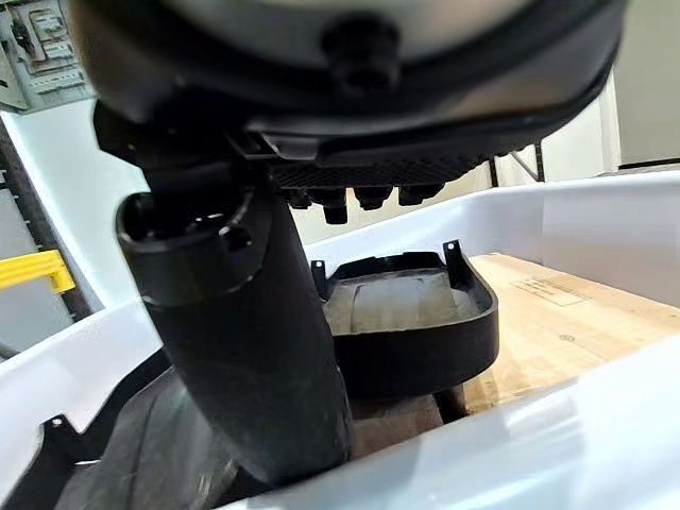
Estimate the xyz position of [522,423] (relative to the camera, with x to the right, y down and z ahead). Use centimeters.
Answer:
(4.1, 3.6, 7.2)

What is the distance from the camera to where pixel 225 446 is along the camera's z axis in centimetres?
7.5

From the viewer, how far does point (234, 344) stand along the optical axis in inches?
2.29

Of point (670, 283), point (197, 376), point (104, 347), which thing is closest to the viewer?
point (197, 376)

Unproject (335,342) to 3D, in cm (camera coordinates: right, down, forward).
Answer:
(-0.2, 3.6, 14.3)

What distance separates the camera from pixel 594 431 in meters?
0.068

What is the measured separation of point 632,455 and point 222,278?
91 millimetres

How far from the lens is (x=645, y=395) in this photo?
7.1 cm

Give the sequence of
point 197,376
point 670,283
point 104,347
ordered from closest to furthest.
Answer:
point 197,376, point 670,283, point 104,347

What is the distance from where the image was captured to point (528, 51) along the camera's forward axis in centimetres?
4.4

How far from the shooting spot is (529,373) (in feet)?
0.618

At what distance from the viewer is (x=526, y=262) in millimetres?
344

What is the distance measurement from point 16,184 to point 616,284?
1.019 meters

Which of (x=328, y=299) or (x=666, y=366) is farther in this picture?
(x=328, y=299)

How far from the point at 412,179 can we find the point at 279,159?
1.21 inches

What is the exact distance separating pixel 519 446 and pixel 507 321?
0.201 metres

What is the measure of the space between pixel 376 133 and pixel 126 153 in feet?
0.138

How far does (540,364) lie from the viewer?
0.193 metres

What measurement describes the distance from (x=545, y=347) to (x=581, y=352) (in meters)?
0.019

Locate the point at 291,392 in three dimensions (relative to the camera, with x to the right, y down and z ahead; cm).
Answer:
(-1.0, 2.7, 6.7)

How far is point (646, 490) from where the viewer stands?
2.55 inches

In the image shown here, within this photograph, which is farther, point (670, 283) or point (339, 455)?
point (670, 283)

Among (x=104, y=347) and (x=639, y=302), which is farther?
(x=104, y=347)
